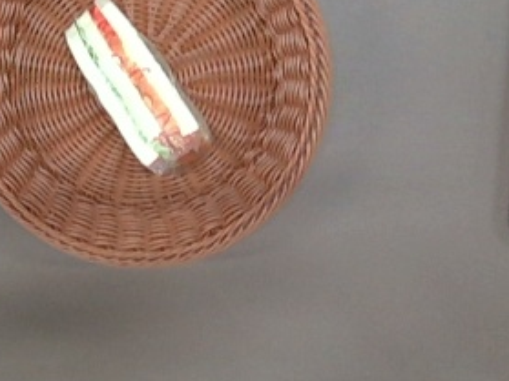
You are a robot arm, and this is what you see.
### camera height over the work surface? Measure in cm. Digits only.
60.8

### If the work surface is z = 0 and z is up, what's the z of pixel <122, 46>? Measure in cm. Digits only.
7.3

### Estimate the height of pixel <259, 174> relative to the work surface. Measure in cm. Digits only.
3.4

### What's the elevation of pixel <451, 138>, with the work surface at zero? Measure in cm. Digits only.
0.0

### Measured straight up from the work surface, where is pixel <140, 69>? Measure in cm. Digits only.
9.2

